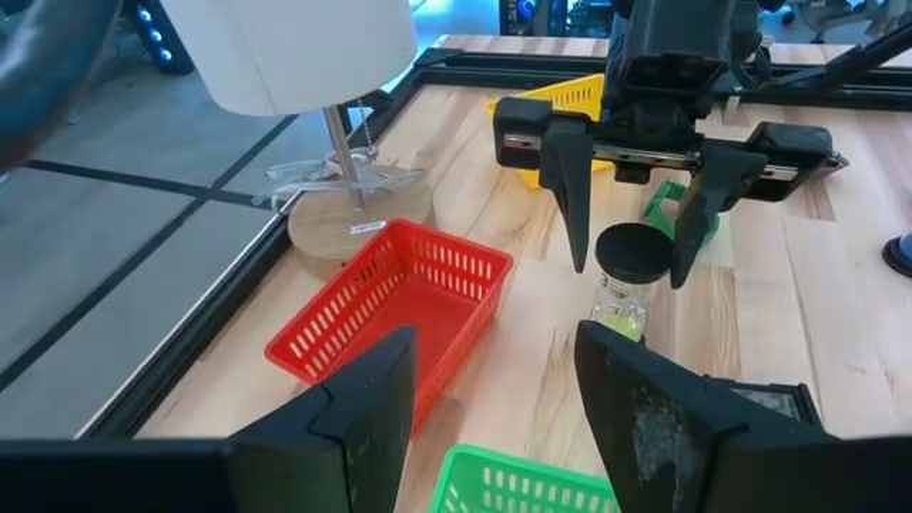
### Along the approach direction, how far must the gripper still advance to reach the black round cap? A rough figure will do. Write numbers in words.
one hundred sixty millimetres

### Tell me which way, left or right, the TCP should go for the black round cap.
right

